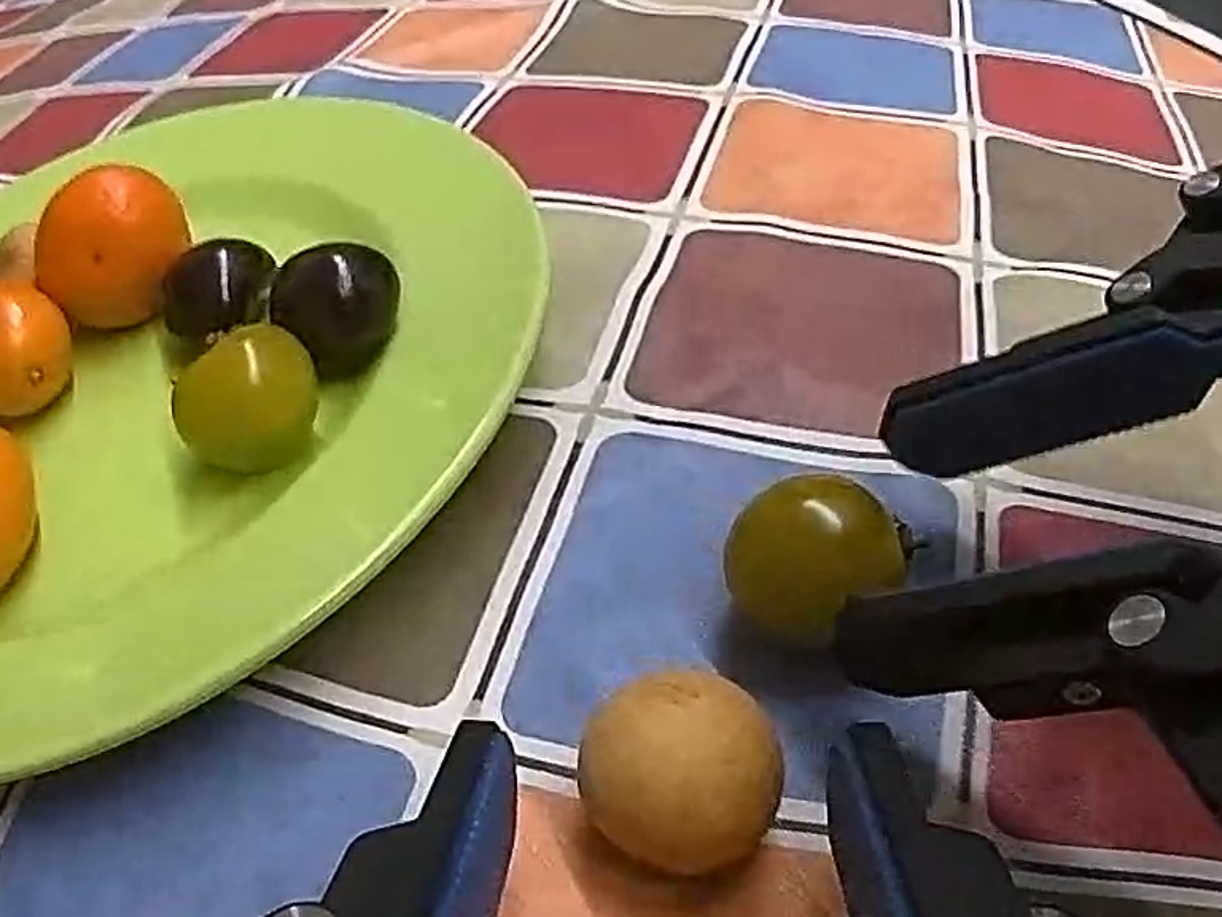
[request] 10 millimeters of clearance, enough for the tan round fruit seen at (677, 764)?
[reply] no
[request] camera to the green plate seen at (172, 577) distance pls
Reply in plain English.
[reply] The green plate seen at (172, 577) lies at roughly 156 millimeters from the camera.
[request] What's farther from the viewpoint: the big orange seen at (110, 233) or the tan round fruit seen at (677, 764)? Reply in plain English.
[reply] Depth comparison of the big orange seen at (110, 233) and the tan round fruit seen at (677, 764): the farther is the big orange.
